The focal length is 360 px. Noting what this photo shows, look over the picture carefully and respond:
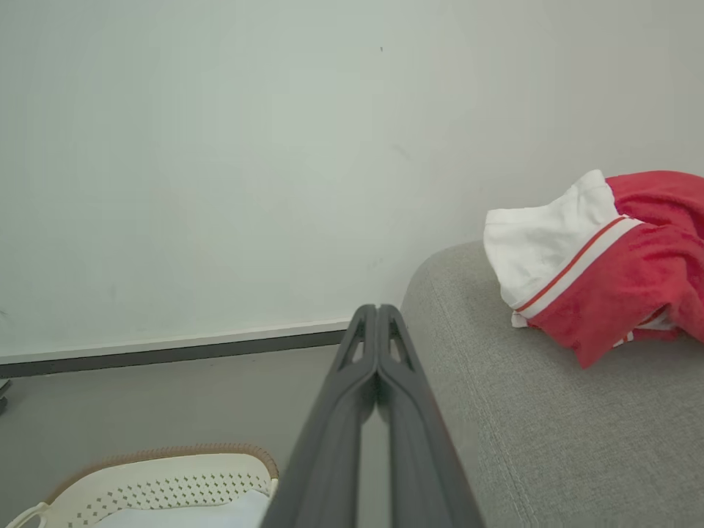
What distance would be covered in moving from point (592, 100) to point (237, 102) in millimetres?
618

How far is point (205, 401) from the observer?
0.751 metres

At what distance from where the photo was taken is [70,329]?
0.839 meters

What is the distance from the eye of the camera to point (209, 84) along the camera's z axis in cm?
62.7

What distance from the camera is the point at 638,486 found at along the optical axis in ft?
0.563

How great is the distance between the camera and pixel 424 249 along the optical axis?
74.4 cm

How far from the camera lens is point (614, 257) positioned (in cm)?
21.0

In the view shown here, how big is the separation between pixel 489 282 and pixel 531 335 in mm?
97

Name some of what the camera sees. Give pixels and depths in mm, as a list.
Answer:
- grey seat [611, 441]: 197 mm

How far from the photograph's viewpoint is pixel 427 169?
676 mm

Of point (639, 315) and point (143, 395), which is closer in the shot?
point (639, 315)

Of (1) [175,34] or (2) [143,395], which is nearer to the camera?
(1) [175,34]

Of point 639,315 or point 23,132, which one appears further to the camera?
point 23,132

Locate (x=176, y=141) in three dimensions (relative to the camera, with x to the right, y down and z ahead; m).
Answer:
(-0.307, -0.214, 0.665)

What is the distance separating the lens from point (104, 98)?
637 mm

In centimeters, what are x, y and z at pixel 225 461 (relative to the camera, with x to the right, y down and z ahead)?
(-17.3, 26.8, 47.7)

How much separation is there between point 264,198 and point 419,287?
0.383m

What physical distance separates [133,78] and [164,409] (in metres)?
0.616
